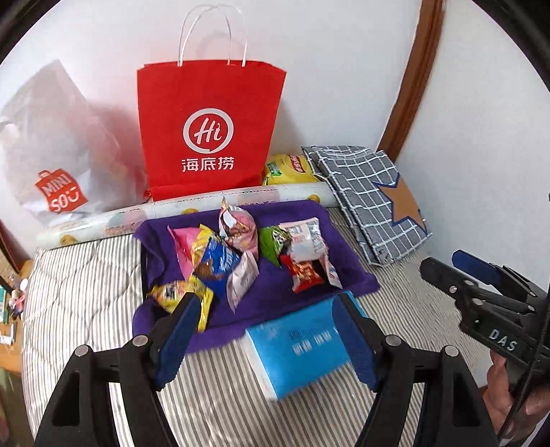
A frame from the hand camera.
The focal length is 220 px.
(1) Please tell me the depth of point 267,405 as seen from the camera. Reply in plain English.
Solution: Along the camera's viewing axis, point 267,405 is 20.1 centimeters out.
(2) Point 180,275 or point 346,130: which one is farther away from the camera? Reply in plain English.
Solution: Between point 346,130 and point 180,275, the one that lies farther from the camera is point 346,130.
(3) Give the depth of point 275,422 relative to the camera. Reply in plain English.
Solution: Point 275,422 has a depth from the camera of 18.6 centimeters.
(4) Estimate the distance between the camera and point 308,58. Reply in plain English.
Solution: The depth at point 308,58 is 39.4 centimeters.
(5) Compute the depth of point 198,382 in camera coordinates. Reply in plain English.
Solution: Point 198,382 lies at roughly 20.7 centimeters from the camera.
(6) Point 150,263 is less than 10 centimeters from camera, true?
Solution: no
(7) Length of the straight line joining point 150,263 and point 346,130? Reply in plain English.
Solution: The 3D distance between point 150,263 and point 346,130 comes to 59.0 centimeters.
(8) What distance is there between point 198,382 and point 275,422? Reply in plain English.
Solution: Measured point to point, point 198,382 and point 275,422 are 10.9 centimeters apart.
